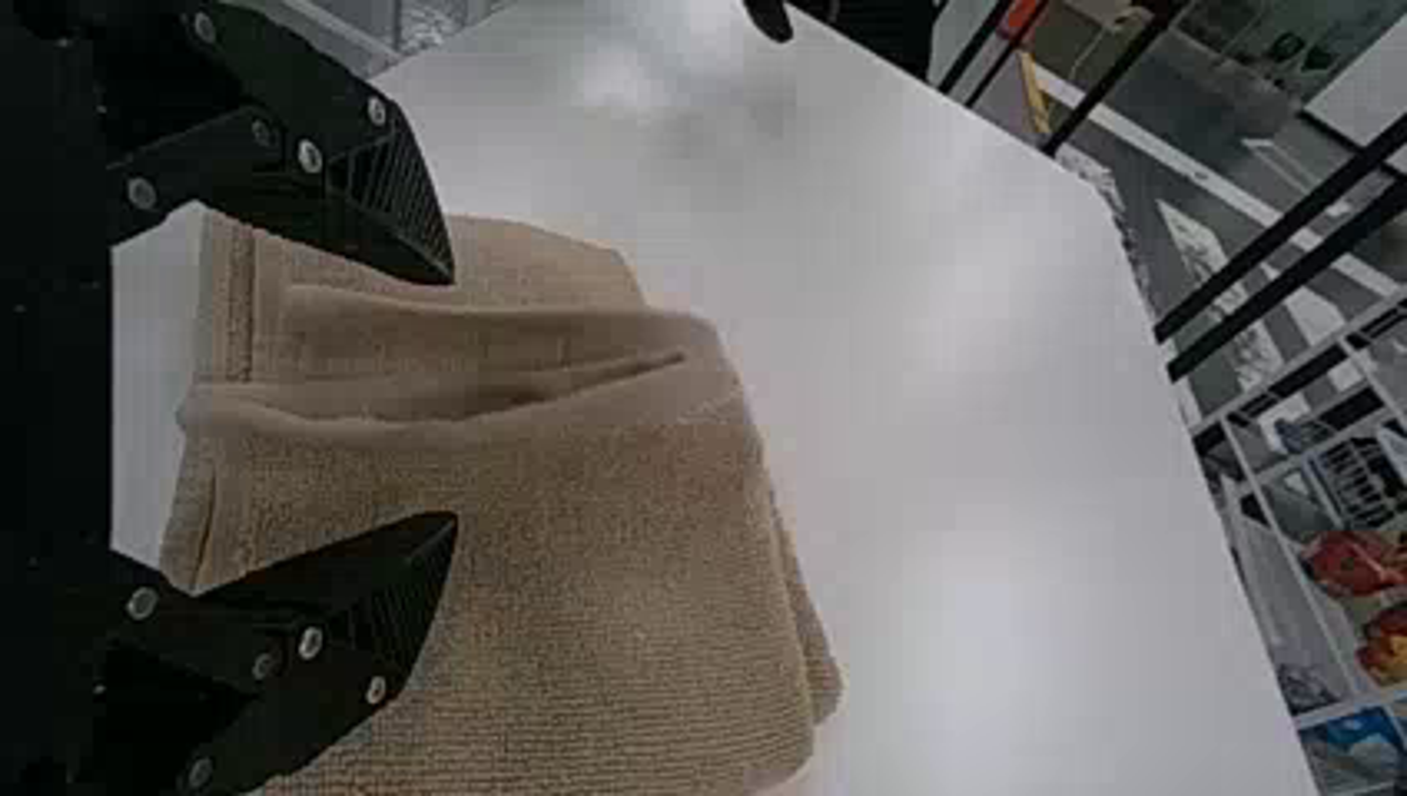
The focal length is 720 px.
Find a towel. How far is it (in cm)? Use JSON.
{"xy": [516, 402], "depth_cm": 27.4}
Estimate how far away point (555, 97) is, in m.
0.47
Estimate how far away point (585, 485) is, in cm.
26.1
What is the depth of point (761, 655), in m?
0.26
